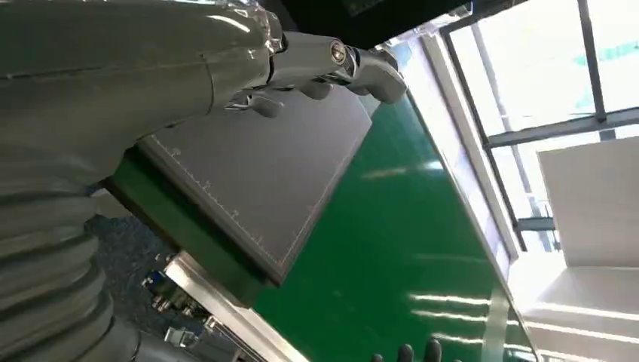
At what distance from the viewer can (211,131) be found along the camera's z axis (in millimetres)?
345

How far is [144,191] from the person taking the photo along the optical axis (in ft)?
1.040

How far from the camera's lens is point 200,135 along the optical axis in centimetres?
33.5

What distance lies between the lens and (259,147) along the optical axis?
15.37 inches

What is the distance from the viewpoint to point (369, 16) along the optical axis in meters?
0.411

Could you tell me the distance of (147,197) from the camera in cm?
31.8

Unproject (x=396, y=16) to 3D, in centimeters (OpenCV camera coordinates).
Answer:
(8.8, -20.5, 39.7)

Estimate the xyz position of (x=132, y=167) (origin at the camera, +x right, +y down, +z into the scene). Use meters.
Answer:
(-0.186, -0.014, 0.310)

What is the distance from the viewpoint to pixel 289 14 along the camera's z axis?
1.500 feet

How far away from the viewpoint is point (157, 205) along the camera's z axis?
32.3 centimetres

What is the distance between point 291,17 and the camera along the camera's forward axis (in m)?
0.460
